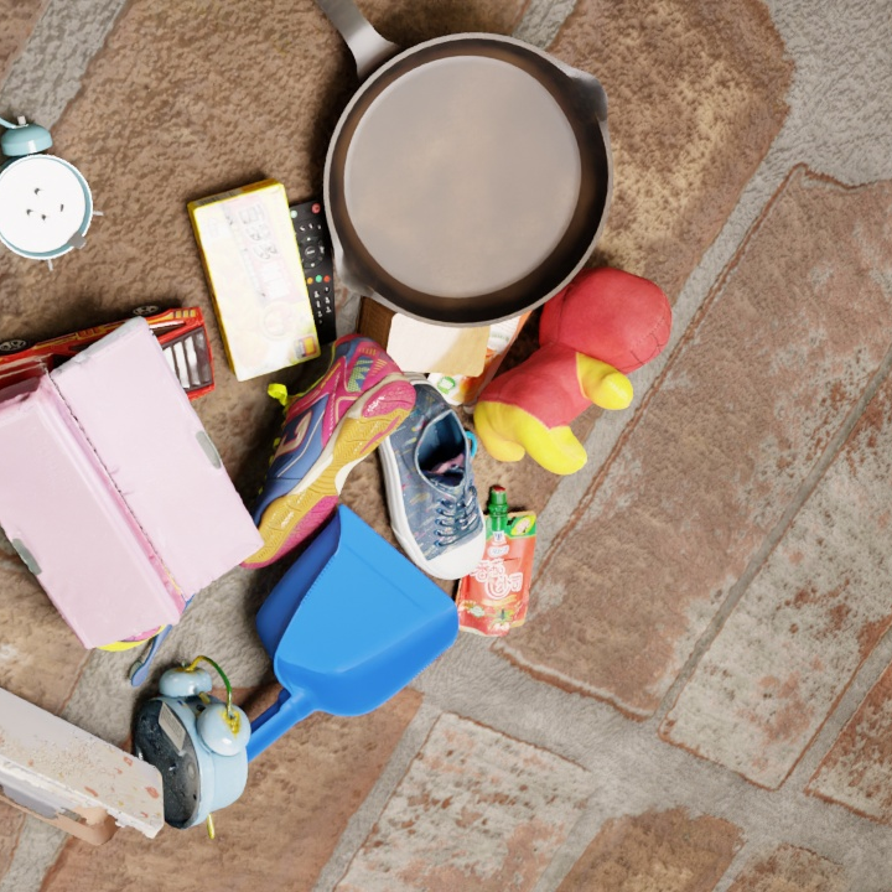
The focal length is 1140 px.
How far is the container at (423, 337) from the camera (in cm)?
98.8
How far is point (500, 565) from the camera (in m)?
1.132
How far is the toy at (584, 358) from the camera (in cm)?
103.4
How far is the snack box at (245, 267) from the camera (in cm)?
92.4
